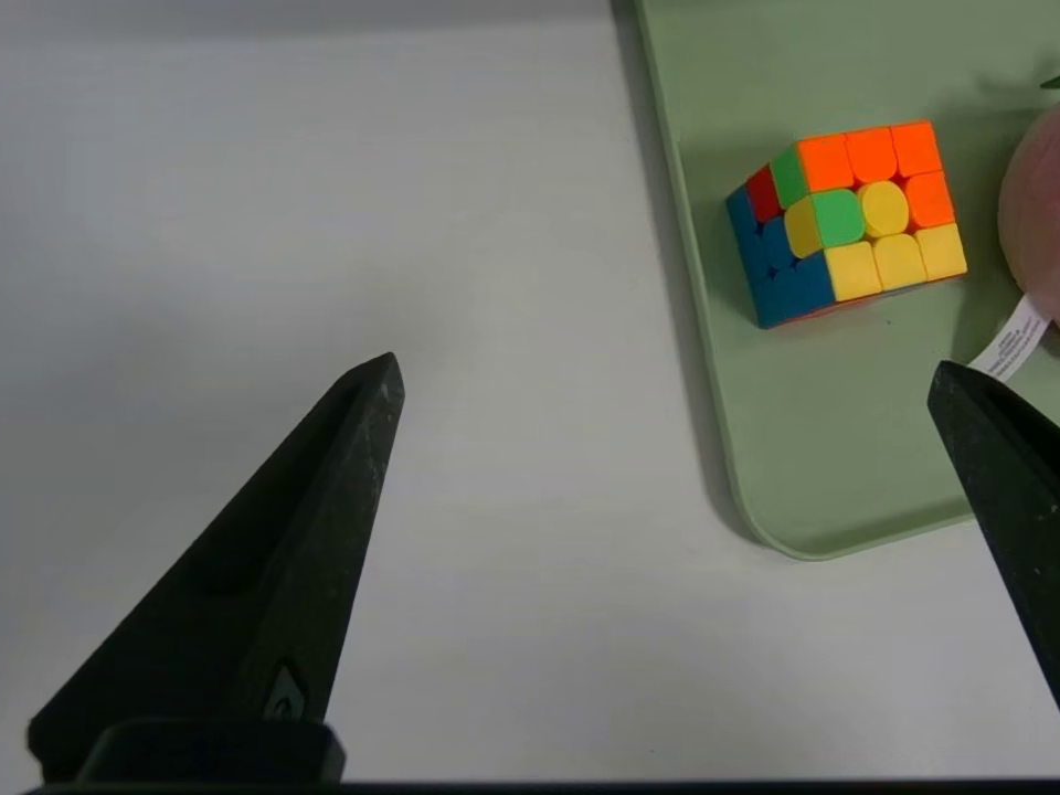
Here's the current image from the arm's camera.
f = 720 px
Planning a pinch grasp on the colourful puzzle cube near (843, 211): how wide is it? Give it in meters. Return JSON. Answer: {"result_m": 0.08}
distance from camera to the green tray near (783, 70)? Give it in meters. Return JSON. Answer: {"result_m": 0.30}
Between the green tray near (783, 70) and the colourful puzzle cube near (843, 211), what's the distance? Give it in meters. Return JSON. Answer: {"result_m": 0.10}
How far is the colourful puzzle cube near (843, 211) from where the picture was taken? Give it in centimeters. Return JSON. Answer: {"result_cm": 24}
